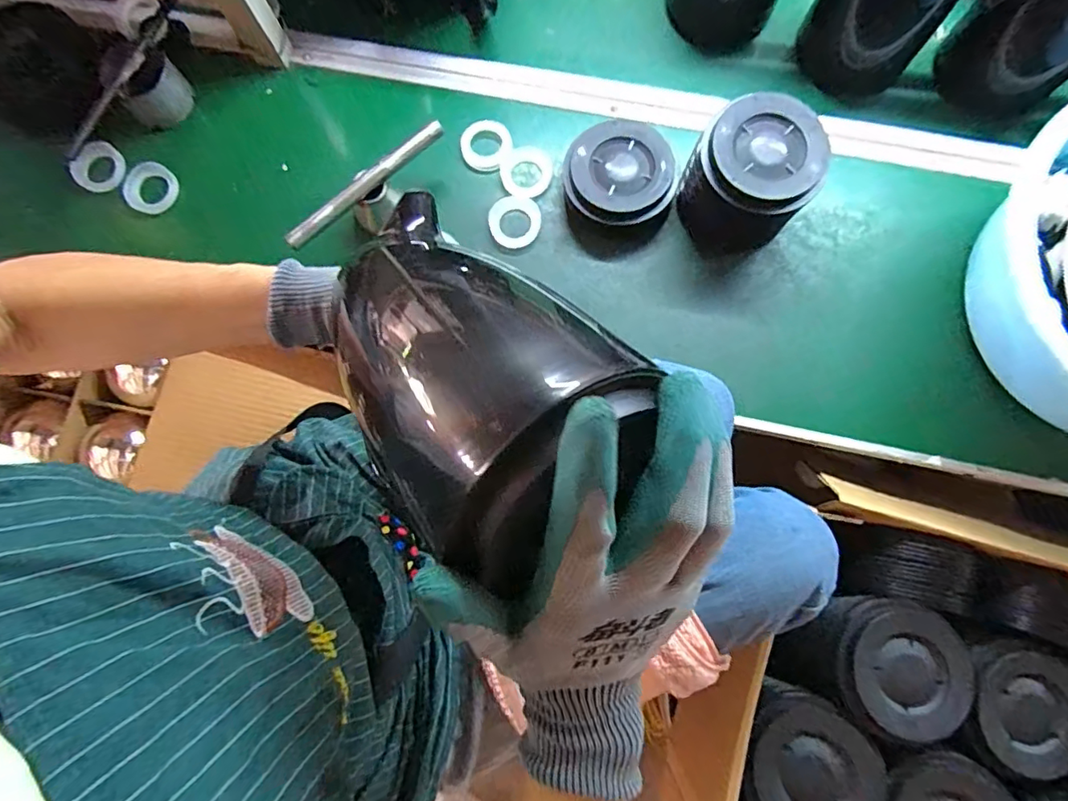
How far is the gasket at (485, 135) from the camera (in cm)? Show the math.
Edges: (485, 119), (485, 173)
Physical size ≈ 6.3 cm
Size in pixels = 173 − 119 = 54 px
Focal length ≈ 540 px
Distance = focal length × physical size ÷ size in pixels = 540 × 6.3 ÷ 54 = 63.0 cm
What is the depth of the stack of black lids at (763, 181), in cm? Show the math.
Edges: (688, 234), (812, 110)
Physical size ≈ 18.3 cm
Size in pixels = √((812 − 688)² + (234 − 110)²) = 175 px
Distance = focal length × physical size ÷ size in pixels = 540 × 18.3 ÷ 175 = 56.5 cm
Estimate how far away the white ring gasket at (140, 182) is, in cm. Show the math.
Edges: (121, 188), (180, 188)
Physical size ≈ 7.0 cm
Size in pixels = 180 − 121 = 59 px
Distance = focal length × physical size ÷ size in pixels = 540 × 7.0 ÷ 59 = 64.1 cm
